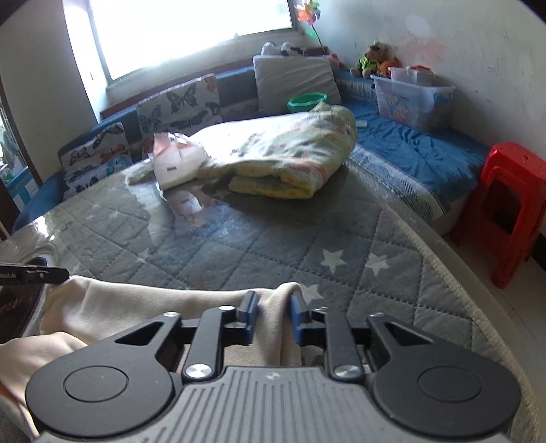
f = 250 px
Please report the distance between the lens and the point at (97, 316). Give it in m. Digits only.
0.17
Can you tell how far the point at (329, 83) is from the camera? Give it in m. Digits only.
1.56
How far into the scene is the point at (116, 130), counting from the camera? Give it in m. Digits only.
1.44
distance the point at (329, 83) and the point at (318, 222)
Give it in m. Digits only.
1.74
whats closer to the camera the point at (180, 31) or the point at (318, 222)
point at (318, 222)
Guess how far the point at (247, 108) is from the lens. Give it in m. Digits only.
1.68
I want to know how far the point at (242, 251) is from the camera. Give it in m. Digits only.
0.23
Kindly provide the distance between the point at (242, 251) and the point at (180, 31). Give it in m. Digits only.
2.76
